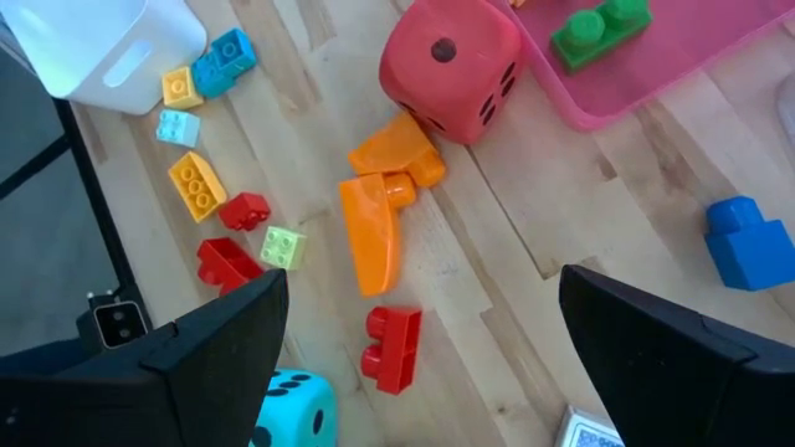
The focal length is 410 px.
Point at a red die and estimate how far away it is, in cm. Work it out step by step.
Pixel: (451, 60)
Endpoints: (398, 25), (504, 96)
Size in pixels = √((504 - 398)² + (96 - 25)²) = 128 px
Real size ≈ 9.1 cm
Distance from the camera = focal length × real size / size in pixels = 410 × 9.1 / 128 = 29.1 cm
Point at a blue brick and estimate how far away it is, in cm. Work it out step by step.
Pixel: (749, 243)
Endpoints: (736, 198), (763, 288)
Size in pixels = √((763 - 736)² + (288 - 198)²) = 94 px
Real size ≈ 5.9 cm
Distance from the camera = focal length × real size / size in pixels = 410 × 5.9 / 94 = 25.7 cm
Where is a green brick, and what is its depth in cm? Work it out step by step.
Pixel: (282, 246)
Endpoints: (263, 243), (303, 253)
Size in pixels = √((303 - 263)² + (253 - 243)²) = 41 px
Real size ≈ 3.7 cm
Distance from the camera = focal length × real size / size in pixels = 410 × 3.7 / 41 = 37.0 cm
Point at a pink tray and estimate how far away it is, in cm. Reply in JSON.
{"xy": [699, 26], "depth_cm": 29.5}
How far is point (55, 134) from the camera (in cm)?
166.8
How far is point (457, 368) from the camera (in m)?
0.329
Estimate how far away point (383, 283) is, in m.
0.318
